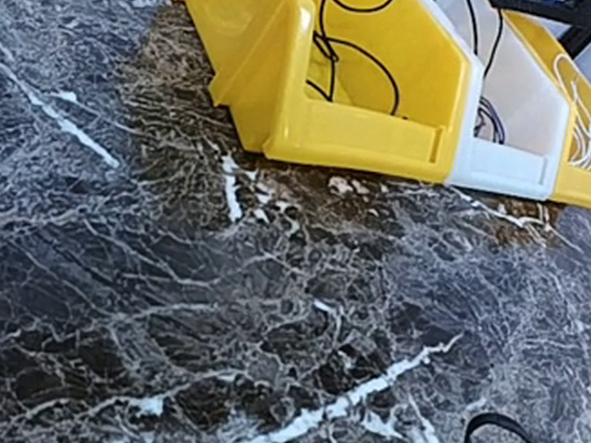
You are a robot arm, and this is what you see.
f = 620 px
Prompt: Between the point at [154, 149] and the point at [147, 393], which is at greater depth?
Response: The point at [154, 149]

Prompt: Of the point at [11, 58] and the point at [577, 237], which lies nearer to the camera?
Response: The point at [11, 58]

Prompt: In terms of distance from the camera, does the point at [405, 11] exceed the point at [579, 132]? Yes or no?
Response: No

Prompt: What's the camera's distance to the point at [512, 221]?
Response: Approx. 0.418 meters

